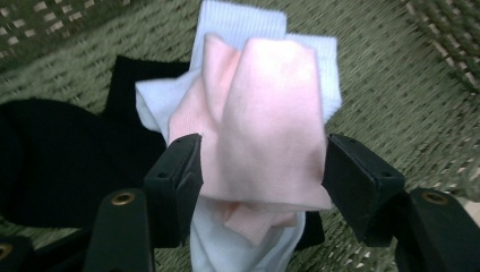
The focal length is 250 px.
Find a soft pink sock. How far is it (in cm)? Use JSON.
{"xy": [250, 105], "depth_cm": 11.6}
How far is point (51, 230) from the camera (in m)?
0.158
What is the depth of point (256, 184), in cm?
11.6
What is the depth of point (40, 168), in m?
0.153
